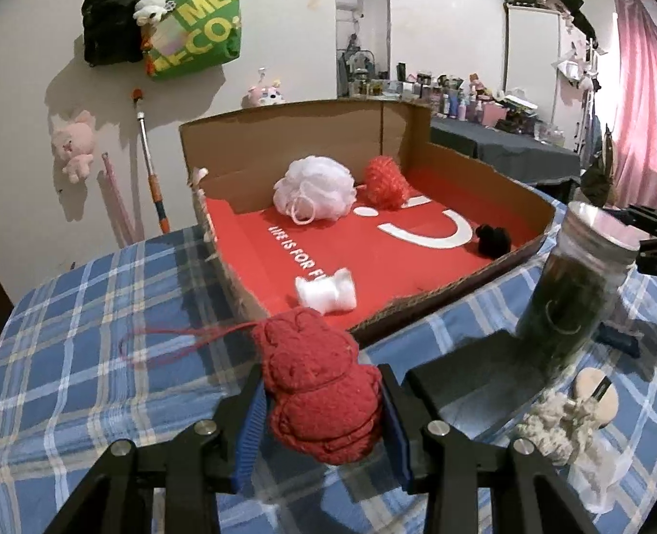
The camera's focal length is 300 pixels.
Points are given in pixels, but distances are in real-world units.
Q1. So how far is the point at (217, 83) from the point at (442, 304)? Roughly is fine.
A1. 114 cm

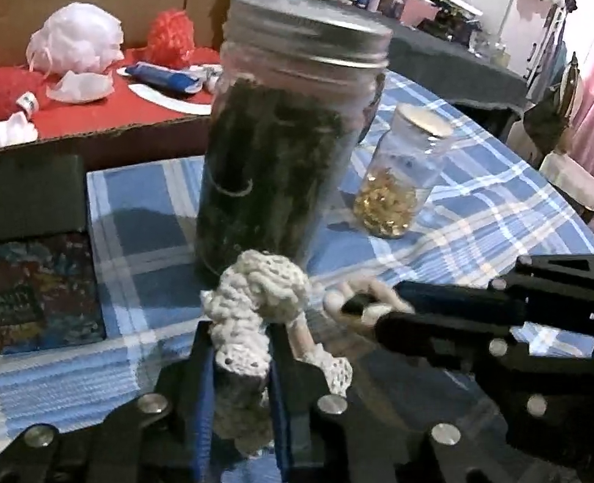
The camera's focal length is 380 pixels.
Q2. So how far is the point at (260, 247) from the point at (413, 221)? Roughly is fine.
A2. 14 cm

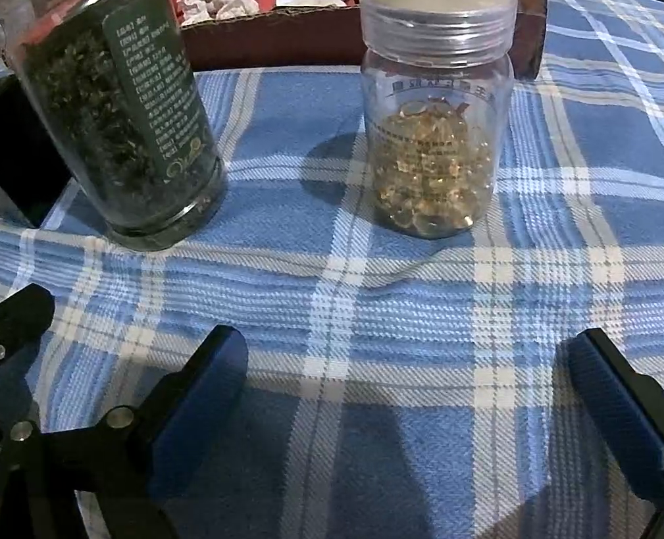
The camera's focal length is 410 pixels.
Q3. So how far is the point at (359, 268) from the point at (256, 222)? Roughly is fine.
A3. 4 cm

